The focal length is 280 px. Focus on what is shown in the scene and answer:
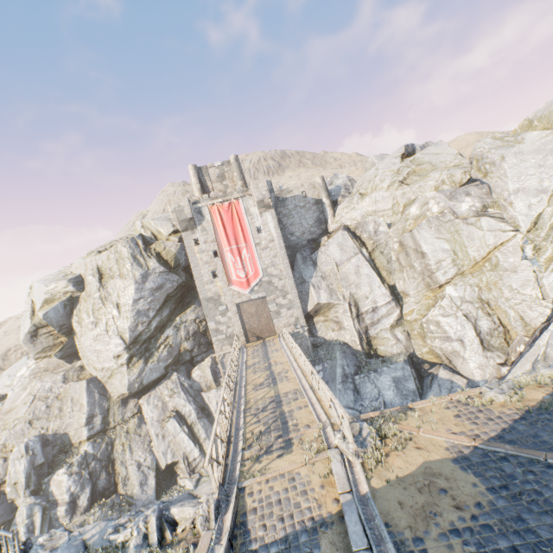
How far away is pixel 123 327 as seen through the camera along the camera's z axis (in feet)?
81.1

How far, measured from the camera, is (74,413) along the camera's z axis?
79.1ft

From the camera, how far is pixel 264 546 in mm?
6688

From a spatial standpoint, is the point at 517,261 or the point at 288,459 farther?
the point at 517,261

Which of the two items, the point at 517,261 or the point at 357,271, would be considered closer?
the point at 517,261

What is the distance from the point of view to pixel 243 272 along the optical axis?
1029 inches

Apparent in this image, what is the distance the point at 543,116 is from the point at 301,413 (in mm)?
26078

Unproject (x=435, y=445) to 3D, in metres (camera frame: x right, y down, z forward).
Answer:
(4.57, 4.87, 7.98)

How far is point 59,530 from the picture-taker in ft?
27.9

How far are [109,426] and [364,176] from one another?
3510 centimetres

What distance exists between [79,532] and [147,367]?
17.8 meters

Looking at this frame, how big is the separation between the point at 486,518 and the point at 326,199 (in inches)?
1084

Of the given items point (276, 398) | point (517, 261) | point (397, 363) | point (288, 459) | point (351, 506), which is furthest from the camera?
point (397, 363)

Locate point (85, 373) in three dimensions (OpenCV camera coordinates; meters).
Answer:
(-18.63, 9.46, 26.92)

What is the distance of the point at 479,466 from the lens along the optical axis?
6.93m

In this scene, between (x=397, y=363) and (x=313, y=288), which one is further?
(x=313, y=288)

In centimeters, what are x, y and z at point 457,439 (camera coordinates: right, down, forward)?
(518, 466, 791)

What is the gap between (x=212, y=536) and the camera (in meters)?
6.89

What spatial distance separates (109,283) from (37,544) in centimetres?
2192

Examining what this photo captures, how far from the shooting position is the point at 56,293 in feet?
91.1

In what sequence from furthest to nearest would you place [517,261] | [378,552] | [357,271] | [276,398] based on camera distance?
[357,271]
[517,261]
[276,398]
[378,552]

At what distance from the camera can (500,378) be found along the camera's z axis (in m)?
16.0

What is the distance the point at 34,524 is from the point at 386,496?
25.5 m
